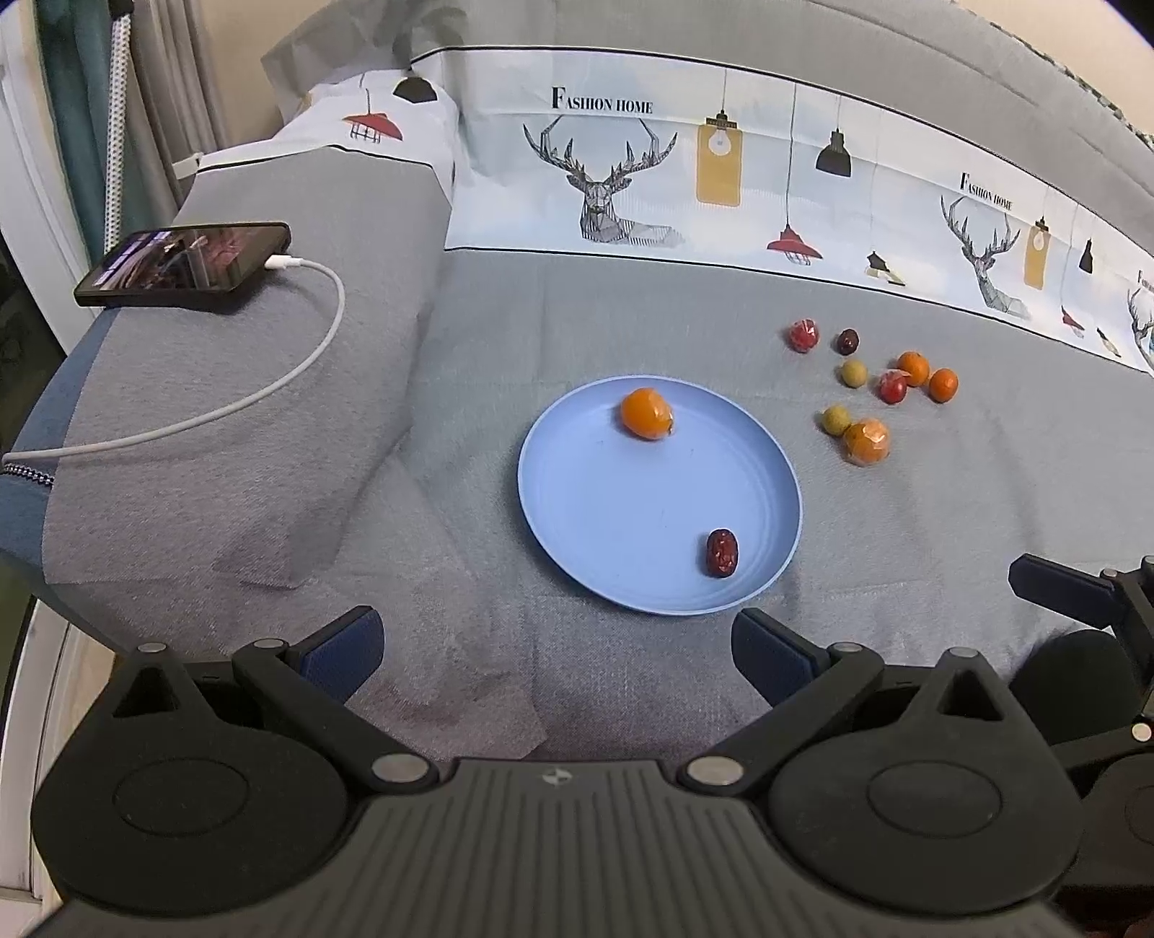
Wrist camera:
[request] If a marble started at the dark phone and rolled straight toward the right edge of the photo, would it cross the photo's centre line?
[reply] Yes.
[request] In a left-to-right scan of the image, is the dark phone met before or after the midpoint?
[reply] Before.
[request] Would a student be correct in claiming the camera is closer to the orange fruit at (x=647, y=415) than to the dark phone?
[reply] No.
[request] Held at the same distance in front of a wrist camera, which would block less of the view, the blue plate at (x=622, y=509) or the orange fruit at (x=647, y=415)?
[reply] The orange fruit.
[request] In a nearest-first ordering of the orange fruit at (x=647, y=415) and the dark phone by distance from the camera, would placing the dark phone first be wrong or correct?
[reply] Correct.
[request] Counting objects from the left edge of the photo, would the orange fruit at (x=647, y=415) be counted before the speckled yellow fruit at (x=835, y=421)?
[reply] Yes.
